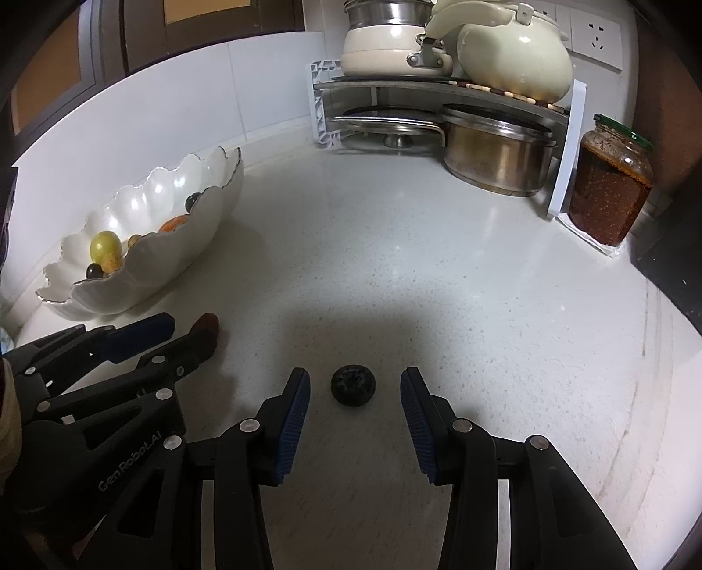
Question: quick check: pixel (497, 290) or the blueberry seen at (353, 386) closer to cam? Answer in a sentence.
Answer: Between pixel (497, 290) and the blueberry seen at (353, 386), the one closer to the camera is the blueberry seen at (353, 386).

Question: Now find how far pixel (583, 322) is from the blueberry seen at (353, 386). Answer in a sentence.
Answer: The straight-line distance between the blueberry seen at (353, 386) and pixel (583, 322) is 7.0 inches.

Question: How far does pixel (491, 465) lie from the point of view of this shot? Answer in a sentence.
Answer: Seen from the camera, pixel (491, 465) lies at a depth of 2.2 inches.

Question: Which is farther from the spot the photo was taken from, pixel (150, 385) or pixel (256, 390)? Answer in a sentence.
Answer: Of pixel (150, 385) and pixel (256, 390), the more remote from the camera is pixel (256, 390).

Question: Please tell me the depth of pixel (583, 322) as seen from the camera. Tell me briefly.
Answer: The scene depth at pixel (583, 322) is 5.9 inches.

